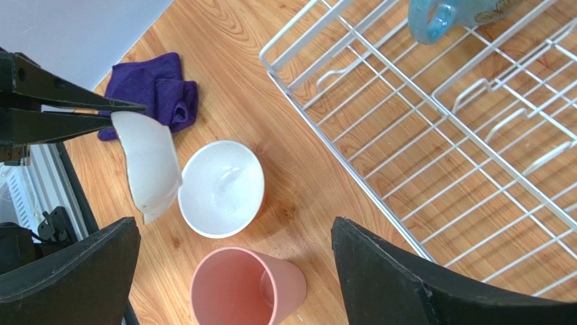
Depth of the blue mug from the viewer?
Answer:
0.311 m
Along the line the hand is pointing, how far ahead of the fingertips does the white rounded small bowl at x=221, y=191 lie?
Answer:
0.210 m
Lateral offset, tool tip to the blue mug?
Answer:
right: 0.198 m
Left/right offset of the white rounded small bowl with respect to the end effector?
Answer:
left: 0.018 m
